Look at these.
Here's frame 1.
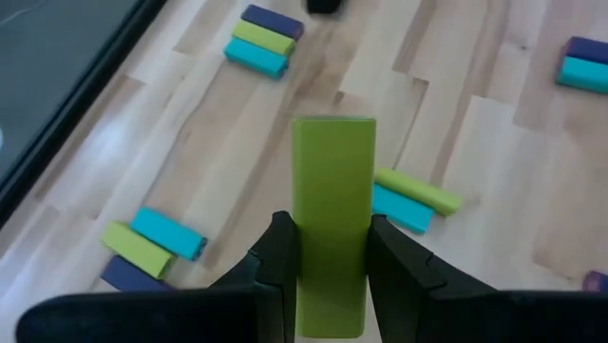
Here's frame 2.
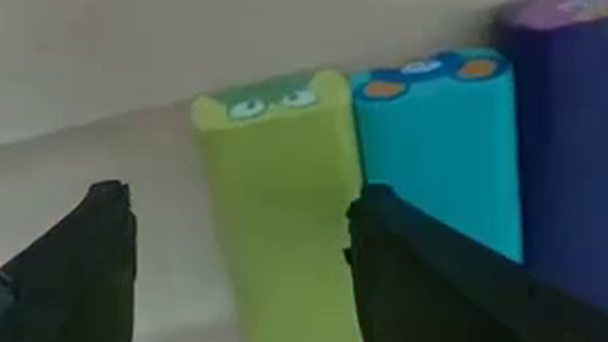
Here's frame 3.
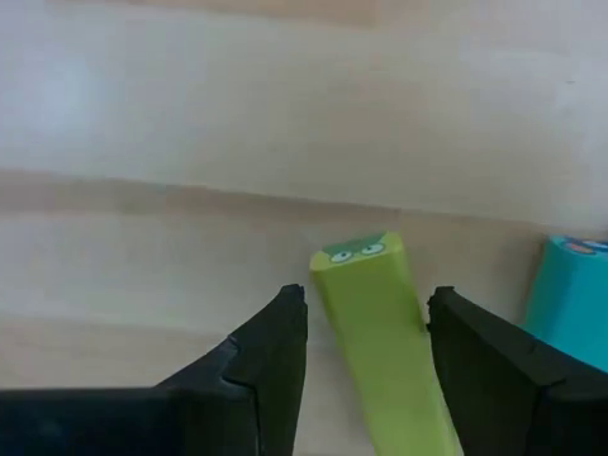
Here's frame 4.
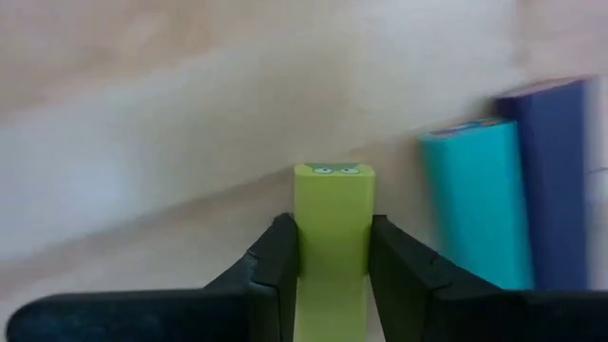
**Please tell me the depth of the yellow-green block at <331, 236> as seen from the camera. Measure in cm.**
~9.3 centimetres

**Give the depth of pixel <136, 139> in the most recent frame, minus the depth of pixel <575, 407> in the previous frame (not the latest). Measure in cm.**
5.1 centimetres

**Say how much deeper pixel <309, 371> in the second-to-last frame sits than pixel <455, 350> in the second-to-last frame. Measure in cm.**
~4.9 centimetres

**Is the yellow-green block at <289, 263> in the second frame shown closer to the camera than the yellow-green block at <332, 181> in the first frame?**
No

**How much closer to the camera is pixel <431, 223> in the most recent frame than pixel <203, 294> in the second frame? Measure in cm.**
3.1 centimetres

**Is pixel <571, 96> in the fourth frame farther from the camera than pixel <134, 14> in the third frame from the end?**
No

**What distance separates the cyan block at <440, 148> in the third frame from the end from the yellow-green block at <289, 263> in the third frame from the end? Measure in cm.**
~3.0 centimetres

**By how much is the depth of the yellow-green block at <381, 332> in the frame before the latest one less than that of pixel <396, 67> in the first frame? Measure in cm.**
23.2 centimetres

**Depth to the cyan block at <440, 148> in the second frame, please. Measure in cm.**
~11.7 centimetres

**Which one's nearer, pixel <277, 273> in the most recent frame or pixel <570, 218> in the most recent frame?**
Pixel <277, 273> in the most recent frame

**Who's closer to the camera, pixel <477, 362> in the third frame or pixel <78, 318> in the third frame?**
Pixel <477, 362> in the third frame

